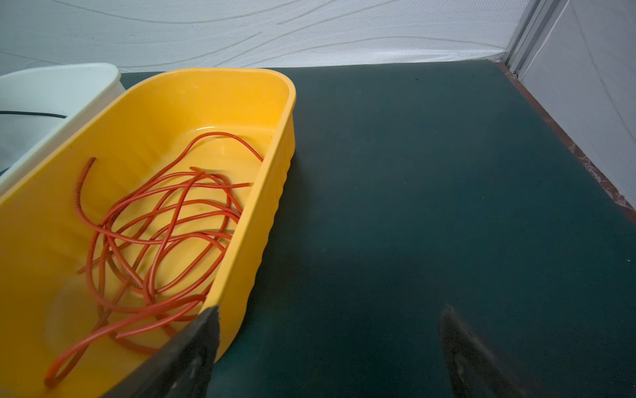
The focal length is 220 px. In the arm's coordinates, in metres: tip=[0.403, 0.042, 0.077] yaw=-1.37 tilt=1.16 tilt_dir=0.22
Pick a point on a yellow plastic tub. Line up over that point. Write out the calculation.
Yellow plastic tub: at (186, 102)
Spot straight below the gripper: (331, 343)
Offset right in the image ≈ -0.154 m
Offset up in the image ≈ 0.208 m
Image right, in the arm's axes = (cos(yaw), sin(yaw)) = (cos(-1.37), sin(-1.37)) = (0.199, -0.980)
Image up, in the arm's axes = (-sin(yaw), cos(yaw)) = (0.980, 0.199)
Move = offset right × image right + offset up × image up = -0.154 × (0.199, -0.980) + 0.208 × (0.980, 0.199) = (0.173, 0.192) m
Target = tip + move = (0.403, 0.042) + (0.173, 0.192) = (0.576, 0.234) m
Length of the move = √(0.173² + 0.192²) = 0.258 m
Lined up before the move (within 0.02 m)? 0.258 ≥ 0.02, so no
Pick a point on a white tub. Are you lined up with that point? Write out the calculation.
White tub: at (69, 90)
Spot straight below the gripper: (331, 343)
Offset right in the image ≈ -0.300 m
Offset up in the image ≈ 0.235 m
Image right, in the arm's axes = (cos(yaw), sin(yaw)) = (cos(-1.37), sin(-1.37)) = (0.199, -0.980)
Image up, in the arm's axes = (-sin(yaw), cos(yaw)) = (0.980, 0.199)
Move = offset right × image right + offset up × image up = -0.300 × (0.199, -0.980) + 0.235 × (0.980, 0.199) = (0.171, 0.341) m
Target = tip + move = (0.403, 0.042) + (0.171, 0.341) = (0.574, 0.383) m
Length of the move = √(0.171² + 0.341²) = 0.381 m
Lined up (within 0.02 m)? 0.381 ≥ 0.02, so no
